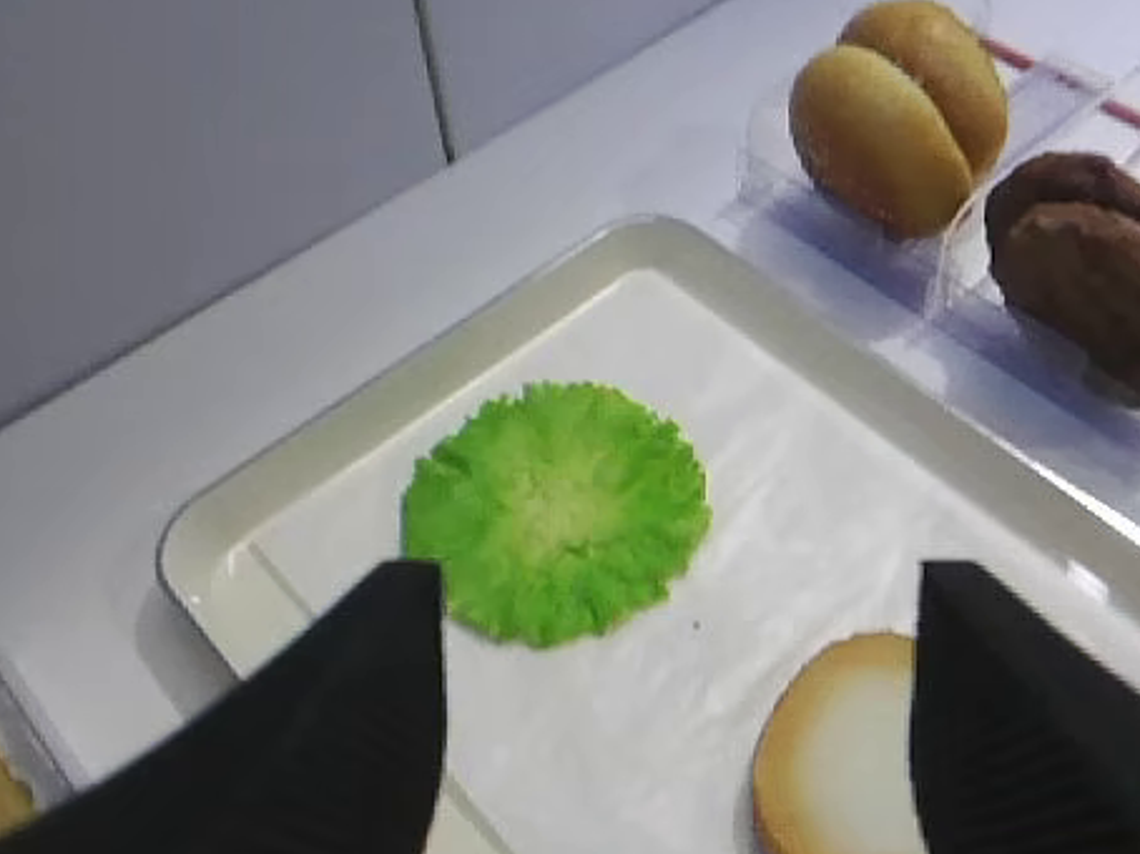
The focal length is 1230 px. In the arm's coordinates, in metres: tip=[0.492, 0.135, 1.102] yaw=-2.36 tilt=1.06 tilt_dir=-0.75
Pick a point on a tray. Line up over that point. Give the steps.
Tray: pixel (209, 551)
Going straight down, the gripper lands: below the picture
Offset right in the picture ≈ -0.193 m
Offset up in the picture ≈ 0.185 m
Picture right, in the arm's axes = (cos(yaw), sin(yaw)) = (cos(-2.36), sin(-2.36)) = (-0.710, -0.704)
Picture up, in the arm's axes = (-sin(yaw), cos(yaw)) = (0.704, -0.710)
Move = offset right × picture right + offset up × picture up = -0.193 × (-0.710, -0.704) + 0.185 × (0.704, -0.710) = (0.267, 0.005) m
New position = tip + move = (0.492, 0.135) + (0.267, 0.005) = (0.759, 0.140) m
Distance to move = √(0.267² + 0.005²) = 0.267 m
Already lined up (within 0.02 m)? 0.267 ≥ 0.02, so no
